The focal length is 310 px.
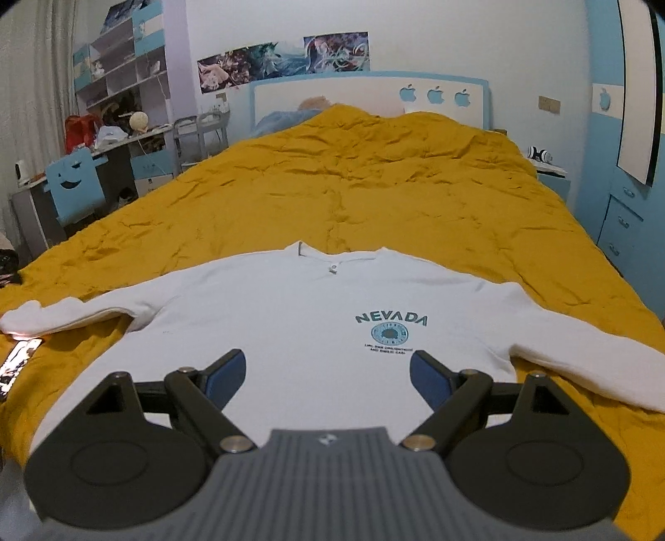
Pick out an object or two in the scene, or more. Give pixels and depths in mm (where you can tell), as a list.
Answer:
- lit phone (19, 358)
- mustard-yellow bedspread (374, 187): 939 mm
- white NEVADA sweatshirt (316, 325): 404 mm

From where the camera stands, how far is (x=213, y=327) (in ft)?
1.342

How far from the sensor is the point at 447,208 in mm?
758

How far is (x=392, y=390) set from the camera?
11.62 inches

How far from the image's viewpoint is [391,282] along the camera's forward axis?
0.497m

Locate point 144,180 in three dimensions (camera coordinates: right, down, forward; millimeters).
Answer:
(-1457, -787, 2024)

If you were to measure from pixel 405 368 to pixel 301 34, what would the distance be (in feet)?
7.221

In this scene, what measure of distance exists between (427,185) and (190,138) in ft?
5.827

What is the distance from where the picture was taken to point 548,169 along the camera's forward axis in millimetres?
1371

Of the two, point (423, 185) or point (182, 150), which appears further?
point (182, 150)

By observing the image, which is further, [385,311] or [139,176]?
[139,176]

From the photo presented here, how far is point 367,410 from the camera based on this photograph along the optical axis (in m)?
0.270

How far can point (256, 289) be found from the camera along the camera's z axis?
0.496 m

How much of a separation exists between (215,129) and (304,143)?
3.033 ft

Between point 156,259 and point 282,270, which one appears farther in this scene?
point 156,259

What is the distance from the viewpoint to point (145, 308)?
0.430m

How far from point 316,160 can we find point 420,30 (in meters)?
1.235

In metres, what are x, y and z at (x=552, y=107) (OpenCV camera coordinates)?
(1.469, -1.151, 1.420)
